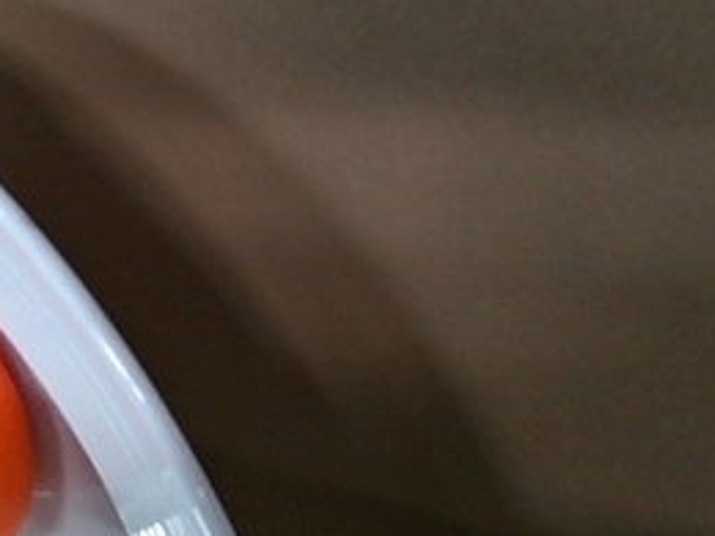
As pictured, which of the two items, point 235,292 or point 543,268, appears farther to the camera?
point 235,292

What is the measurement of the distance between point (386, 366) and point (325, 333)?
0.01 metres

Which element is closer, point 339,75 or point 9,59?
point 339,75

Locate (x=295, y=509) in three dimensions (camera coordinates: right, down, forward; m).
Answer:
(-0.011, 0.040, 0.178)

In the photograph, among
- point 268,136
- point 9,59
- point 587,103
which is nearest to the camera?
point 587,103

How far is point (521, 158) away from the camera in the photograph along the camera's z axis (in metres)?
0.13

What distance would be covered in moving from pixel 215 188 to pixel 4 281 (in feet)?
0.11

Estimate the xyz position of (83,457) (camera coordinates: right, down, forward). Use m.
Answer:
(-0.050, 0.035, 0.190)

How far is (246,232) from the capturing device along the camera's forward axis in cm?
15.9

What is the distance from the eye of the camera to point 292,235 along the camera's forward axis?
6.07 inches

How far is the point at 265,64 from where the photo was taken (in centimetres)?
14.5

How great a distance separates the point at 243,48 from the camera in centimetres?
14.6

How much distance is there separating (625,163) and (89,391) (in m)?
0.07

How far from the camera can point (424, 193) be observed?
0.14m

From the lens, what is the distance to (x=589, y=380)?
13.6 centimetres

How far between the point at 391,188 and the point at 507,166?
0.02 meters

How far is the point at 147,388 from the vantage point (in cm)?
13.6

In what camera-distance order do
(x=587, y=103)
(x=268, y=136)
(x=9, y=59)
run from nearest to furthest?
(x=587, y=103), (x=268, y=136), (x=9, y=59)

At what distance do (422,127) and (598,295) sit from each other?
29 millimetres

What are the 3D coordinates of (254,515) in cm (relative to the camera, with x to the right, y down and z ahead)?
(-1.8, 4.3, 18.4)

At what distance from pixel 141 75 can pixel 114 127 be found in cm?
1.2

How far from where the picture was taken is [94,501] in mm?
194

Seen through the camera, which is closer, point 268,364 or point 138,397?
point 138,397
